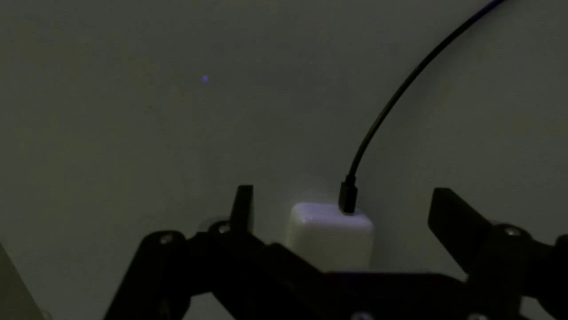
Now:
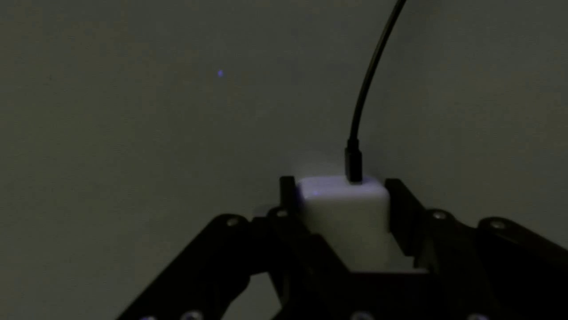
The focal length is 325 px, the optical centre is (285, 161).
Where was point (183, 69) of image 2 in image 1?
[269, 111]
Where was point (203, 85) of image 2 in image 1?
[284, 126]
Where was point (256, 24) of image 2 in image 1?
[337, 80]
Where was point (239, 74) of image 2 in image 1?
[316, 120]
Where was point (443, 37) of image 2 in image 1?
[485, 106]
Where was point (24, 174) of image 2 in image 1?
[112, 189]
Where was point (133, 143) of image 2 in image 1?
[215, 170]
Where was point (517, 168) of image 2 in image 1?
[531, 218]
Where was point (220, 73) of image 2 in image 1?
[300, 117]
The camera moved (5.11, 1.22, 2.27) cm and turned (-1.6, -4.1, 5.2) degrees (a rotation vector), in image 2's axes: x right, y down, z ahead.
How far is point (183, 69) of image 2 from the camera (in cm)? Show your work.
In image 1: (269, 111)
Lens distortion: small
Corrected for the turn = (269, 111) rotated by (1.6, 4.1, -5.2) degrees = (287, 102)
Parallax in x = 287 − 183 = 104 px
Pixels from centre = 287 − 285 = 2 px
Depth = (focal length × move right − pixels from centre × move ahead) ÷ parallax = (325 × 5.11 − 2 × 2.27) ÷ 104 = (1660.75 − 4.54) ÷ 104 = 1656.21 ÷ 104 = 15.9 cm
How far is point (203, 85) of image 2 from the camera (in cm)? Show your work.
In image 1: (284, 126)
Lens distortion: small
Corrected for the turn = (284, 126) rotated by (1.6, 4.1, -5.2) degrees = (304, 116)
Parallax in x = 304 − 203 = 101 px
Pixels from centre = 304 − 285 = 19 px
Depth = (focal length × move right − pixels from centre × move ahead) ÷ parallax = (325 × 5.11 − 19 × 2.27) ÷ 101 = (1660.75 − 43.13) ÷ 101 = 1617.62 ÷ 101 = 16.0 cm
